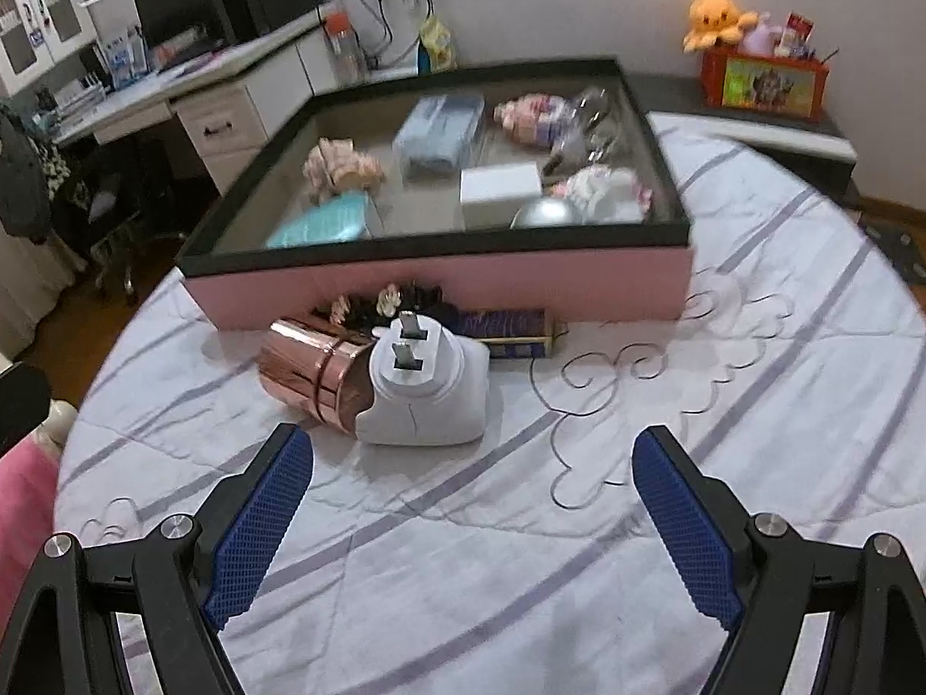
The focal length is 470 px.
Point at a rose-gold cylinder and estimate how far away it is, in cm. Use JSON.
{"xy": [312, 364], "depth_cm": 19.3}
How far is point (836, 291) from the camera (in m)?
0.204
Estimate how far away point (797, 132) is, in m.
0.875
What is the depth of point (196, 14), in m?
1.188
